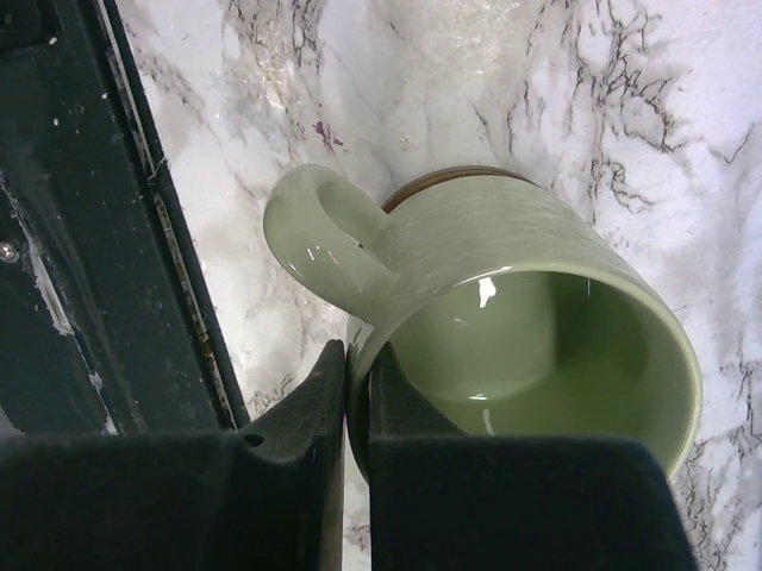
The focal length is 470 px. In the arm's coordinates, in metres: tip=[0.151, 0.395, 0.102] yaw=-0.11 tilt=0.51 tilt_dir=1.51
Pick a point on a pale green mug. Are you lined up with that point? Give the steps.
Pale green mug: pixel (512, 315)
Where the gripper would land: (378, 266)
Gap right in the image ~ 0.055 m
Gap up in the image ~ -0.005 m
Image right, in the arm's axes = (cos(yaw), sin(yaw)) = (cos(-0.11), sin(-0.11)) = (0.994, -0.110)
Image up, in the arm's axes = (-sin(yaw), cos(yaw)) = (0.110, 0.994)
Move = gap right * image right + gap up * image up = 0.055 * (0.994, -0.110) + (-0.005) * (0.110, 0.994) = (0.054, -0.011) m
Goal = tip + move = (0.151, 0.395) + (0.054, -0.011) = (0.205, 0.384) m
Length of the move = sqrt(0.054**2 + (-0.011)**2) = 0.055 m
Lined up (within 0.02 m)? 0.055 >= 0.02, so no
